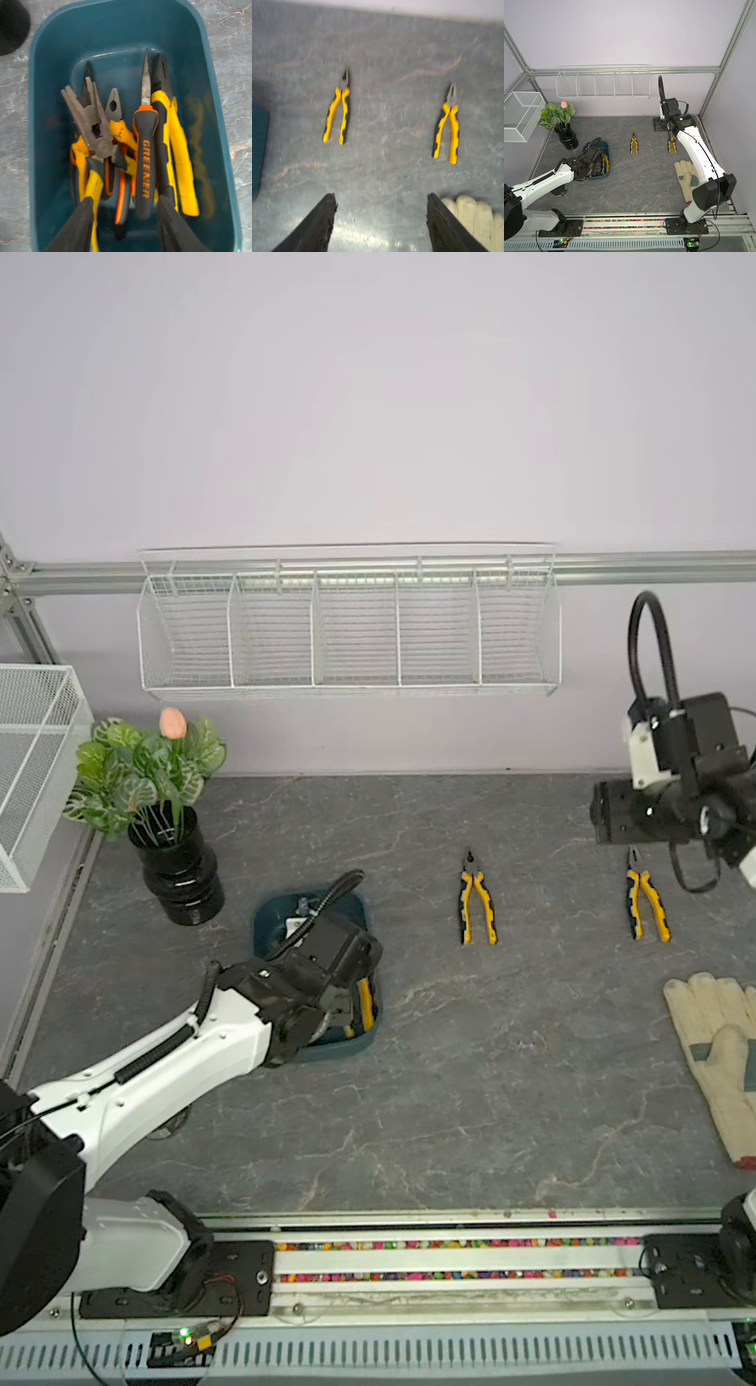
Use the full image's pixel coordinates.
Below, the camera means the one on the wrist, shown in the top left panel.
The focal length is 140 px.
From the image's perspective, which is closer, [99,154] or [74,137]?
[99,154]

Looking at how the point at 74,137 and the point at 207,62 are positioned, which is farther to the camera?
the point at 74,137

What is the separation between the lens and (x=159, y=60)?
0.173m

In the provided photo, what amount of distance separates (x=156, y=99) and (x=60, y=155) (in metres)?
0.122

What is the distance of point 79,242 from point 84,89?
5.34 inches

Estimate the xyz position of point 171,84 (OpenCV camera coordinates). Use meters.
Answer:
(0.056, -0.049, 0.177)

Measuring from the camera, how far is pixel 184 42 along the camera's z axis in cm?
15.0

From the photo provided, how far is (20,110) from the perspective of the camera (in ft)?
0.650

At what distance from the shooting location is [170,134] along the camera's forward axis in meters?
0.167

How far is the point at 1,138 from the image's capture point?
196 millimetres

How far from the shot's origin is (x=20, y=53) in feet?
0.680

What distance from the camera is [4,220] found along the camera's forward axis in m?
0.185

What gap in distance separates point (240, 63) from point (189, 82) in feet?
0.302

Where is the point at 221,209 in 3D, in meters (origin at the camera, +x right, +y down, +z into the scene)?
(0.079, 0.065, 0.120)

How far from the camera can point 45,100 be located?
5.49 inches

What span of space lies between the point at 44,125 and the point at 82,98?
1.86 inches

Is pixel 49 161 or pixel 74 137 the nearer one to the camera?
pixel 49 161

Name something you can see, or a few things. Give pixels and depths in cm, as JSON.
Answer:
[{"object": "dark teal storage box", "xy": [32, 109], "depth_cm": 12.5}]
